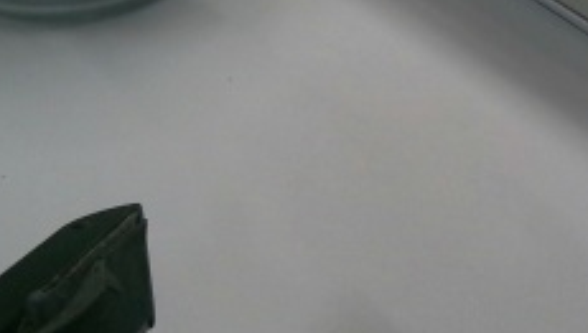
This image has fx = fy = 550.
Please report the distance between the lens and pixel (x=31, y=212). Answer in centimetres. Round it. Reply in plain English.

Maybe 17 centimetres.

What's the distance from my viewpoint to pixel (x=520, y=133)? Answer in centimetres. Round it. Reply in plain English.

Maybe 19 centimetres.

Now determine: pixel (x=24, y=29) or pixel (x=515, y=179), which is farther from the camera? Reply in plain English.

Pixel (x=24, y=29) lies farther out.

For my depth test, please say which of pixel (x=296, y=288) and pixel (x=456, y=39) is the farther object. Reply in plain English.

Pixel (x=456, y=39), it's more distant.

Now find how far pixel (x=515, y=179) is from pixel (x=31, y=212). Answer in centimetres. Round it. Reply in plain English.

Estimated: 15 centimetres.

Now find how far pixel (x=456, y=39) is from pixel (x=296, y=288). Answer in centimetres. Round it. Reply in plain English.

roughly 13 centimetres

